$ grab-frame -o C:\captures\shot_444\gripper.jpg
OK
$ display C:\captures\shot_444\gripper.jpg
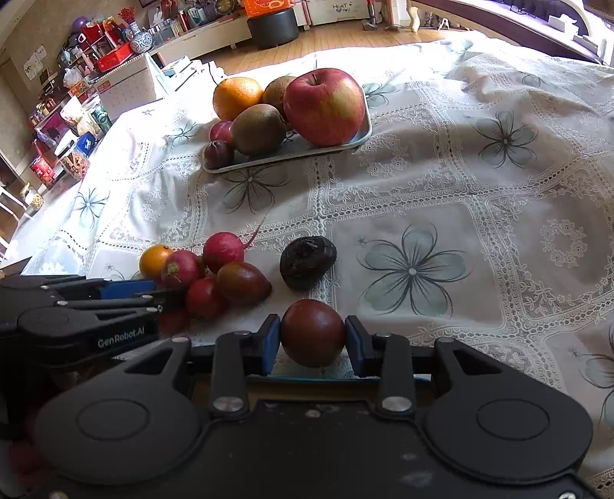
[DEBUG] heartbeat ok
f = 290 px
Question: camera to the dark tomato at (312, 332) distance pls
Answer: The camera is 12.6 cm from the dark tomato at (312, 332).

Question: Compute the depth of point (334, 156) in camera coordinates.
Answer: It's 26.9 cm away.

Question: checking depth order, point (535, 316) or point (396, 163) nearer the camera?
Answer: Pretty sure it's point (535, 316).

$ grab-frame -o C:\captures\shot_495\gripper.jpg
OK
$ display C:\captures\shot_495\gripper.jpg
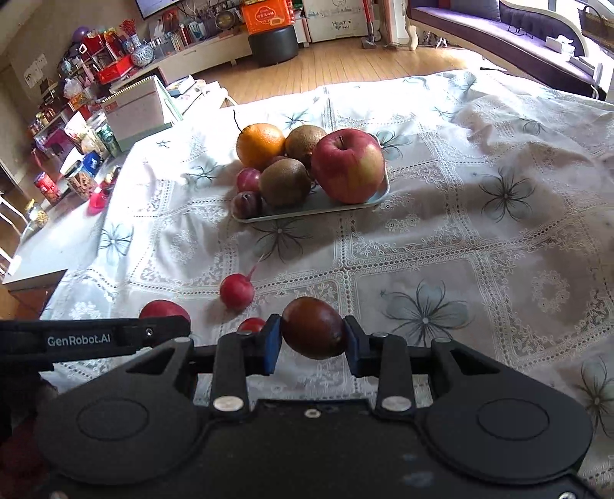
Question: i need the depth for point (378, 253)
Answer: Its depth is about 28.7 cm.

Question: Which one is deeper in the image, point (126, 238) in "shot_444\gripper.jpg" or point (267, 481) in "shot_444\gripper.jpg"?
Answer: That's point (126, 238) in "shot_444\gripper.jpg".

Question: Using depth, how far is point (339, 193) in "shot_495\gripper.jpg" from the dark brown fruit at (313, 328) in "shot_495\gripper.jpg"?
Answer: My estimate is 19.1 cm.

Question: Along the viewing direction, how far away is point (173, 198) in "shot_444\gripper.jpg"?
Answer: It's about 30.4 cm away.

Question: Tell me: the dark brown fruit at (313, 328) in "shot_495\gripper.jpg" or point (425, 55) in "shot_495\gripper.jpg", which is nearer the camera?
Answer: The dark brown fruit at (313, 328) in "shot_495\gripper.jpg" is in front.

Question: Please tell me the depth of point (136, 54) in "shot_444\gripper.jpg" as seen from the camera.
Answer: About 213.8 cm.

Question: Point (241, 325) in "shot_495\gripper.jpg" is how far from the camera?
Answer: It's roughly 25.4 cm from the lens.

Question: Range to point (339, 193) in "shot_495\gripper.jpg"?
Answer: It's roughly 28.9 cm from the lens.

